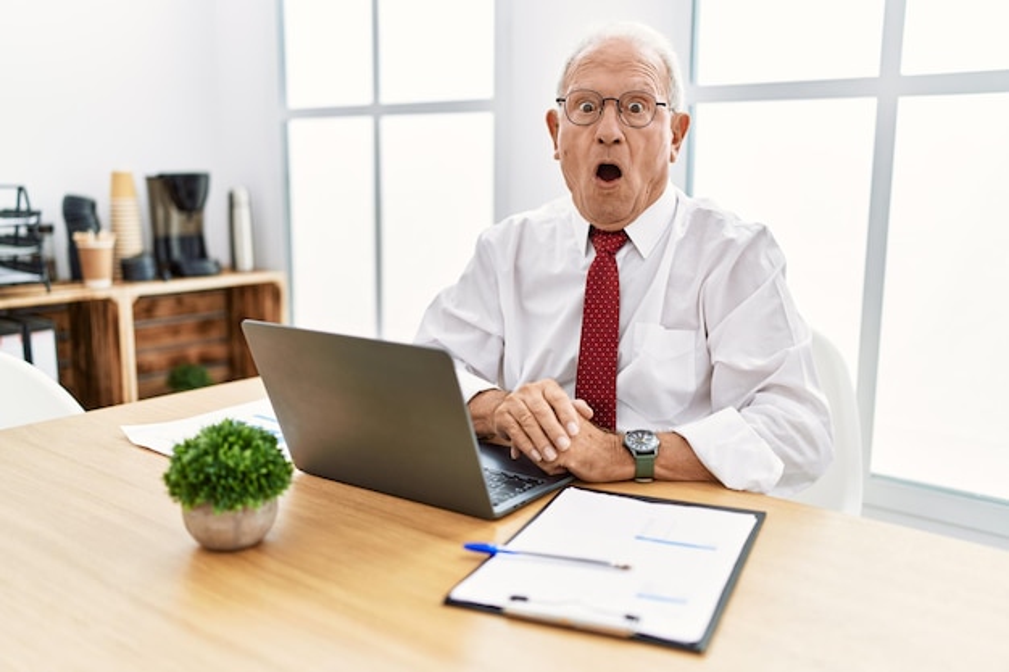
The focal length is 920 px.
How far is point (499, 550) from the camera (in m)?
1.008
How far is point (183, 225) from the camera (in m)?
3.254
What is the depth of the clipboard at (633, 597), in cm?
96.5
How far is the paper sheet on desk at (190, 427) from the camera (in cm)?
153.3
